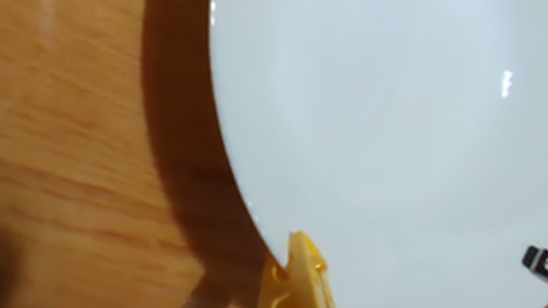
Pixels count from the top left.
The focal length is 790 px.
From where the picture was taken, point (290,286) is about 22 cm away.
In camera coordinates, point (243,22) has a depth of 23 cm.
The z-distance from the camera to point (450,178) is 31 cm.
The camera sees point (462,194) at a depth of 31 cm.
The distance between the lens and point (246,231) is 27 cm.
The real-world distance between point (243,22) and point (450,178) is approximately 12 cm.
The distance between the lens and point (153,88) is 24 cm.
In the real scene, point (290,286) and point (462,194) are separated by 12 cm, point to point.
